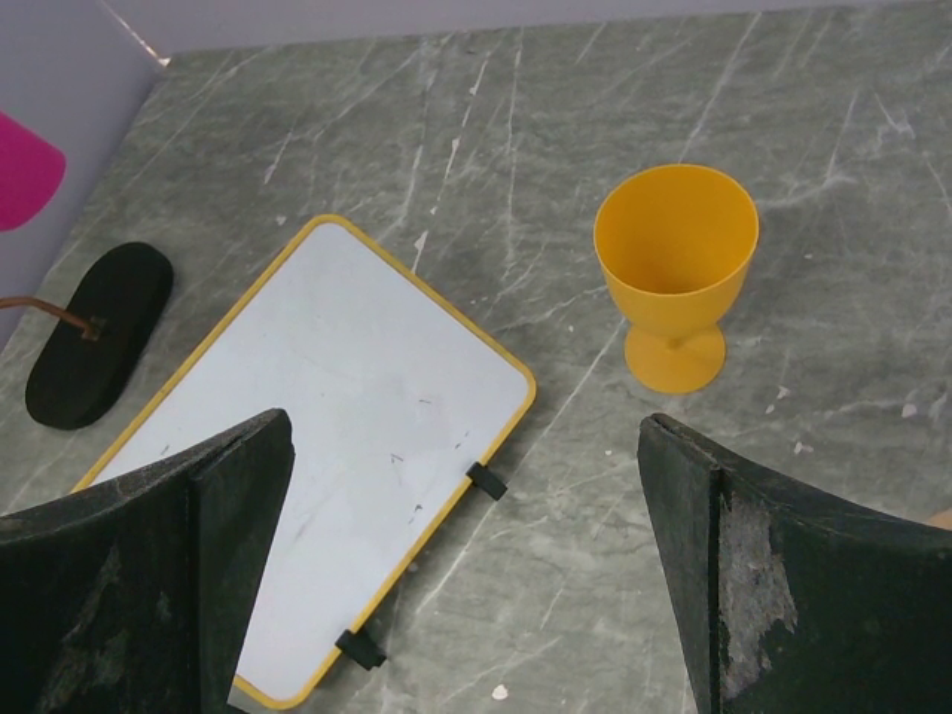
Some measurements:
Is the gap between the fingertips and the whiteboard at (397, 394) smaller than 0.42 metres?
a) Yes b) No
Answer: a
